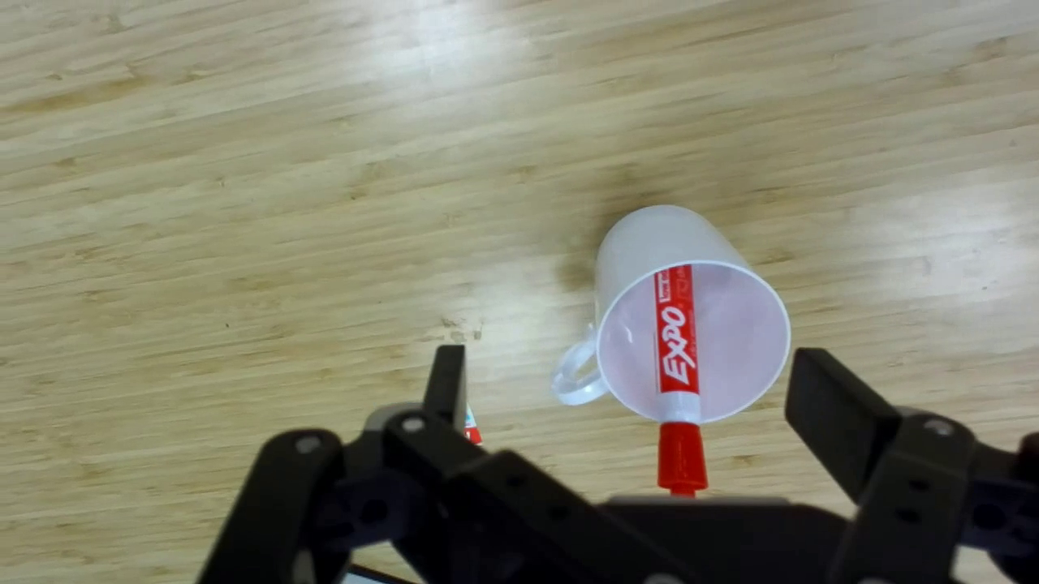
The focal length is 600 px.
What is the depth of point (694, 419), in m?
0.231
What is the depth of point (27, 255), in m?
0.334
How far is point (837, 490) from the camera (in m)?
0.357
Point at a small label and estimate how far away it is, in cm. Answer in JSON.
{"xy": [676, 325], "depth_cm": 24.2}
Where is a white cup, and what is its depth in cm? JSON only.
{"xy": [661, 238], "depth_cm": 24.7}
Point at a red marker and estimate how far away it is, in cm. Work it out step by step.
Location: (679, 465)
Edge pixels: (658, 381), (698, 380)
Span in pixels = sqrt((698 - 658)^2 + (381 - 380)^2) = 40 px
True span: about 1.6 cm
Depth = focal length * true span / span in pixels = 600 * 1.6 / 40 = 24.0 cm
